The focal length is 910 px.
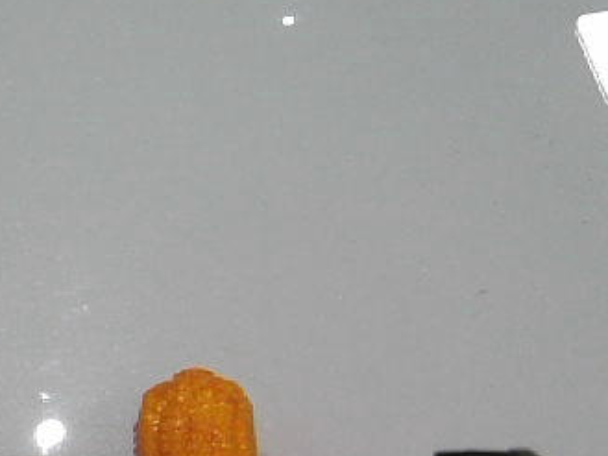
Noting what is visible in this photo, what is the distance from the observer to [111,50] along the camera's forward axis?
1.743 feet

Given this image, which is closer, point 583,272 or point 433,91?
point 583,272

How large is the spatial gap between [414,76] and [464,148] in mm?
59

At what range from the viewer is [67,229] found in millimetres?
443

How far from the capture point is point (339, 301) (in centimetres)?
41.0

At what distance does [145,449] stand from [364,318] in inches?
4.83

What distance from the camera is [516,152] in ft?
1.53

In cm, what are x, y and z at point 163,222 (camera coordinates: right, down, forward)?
(-6.9, -0.3, 44.4)

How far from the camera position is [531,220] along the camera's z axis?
0.44 metres

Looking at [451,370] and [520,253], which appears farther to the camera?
[520,253]

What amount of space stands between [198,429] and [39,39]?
12.21 inches

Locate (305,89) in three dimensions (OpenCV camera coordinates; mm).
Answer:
(1, -75, 502)

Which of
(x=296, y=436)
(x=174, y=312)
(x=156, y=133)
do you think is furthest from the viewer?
(x=156, y=133)

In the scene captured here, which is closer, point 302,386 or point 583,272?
point 302,386

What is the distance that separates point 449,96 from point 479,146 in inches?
1.54

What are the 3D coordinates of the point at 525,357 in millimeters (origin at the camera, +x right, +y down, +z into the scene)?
(92, 54, 389)

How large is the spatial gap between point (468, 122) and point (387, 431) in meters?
0.18

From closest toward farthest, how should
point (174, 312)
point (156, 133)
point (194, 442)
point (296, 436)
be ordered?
1. point (194, 442)
2. point (296, 436)
3. point (174, 312)
4. point (156, 133)

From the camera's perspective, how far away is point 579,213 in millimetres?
438

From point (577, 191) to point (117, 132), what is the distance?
0.23 m

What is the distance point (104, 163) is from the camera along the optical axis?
18.59 inches

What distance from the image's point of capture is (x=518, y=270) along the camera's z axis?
1.372 feet

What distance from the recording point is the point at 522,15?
0.53 meters
